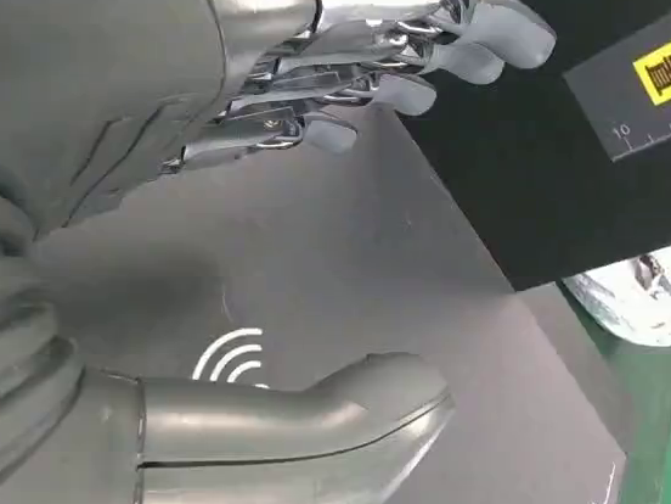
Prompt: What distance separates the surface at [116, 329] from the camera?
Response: Looks like 185 millimetres.

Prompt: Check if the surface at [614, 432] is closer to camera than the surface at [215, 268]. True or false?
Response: false

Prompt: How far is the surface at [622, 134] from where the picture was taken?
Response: About 246 millimetres.

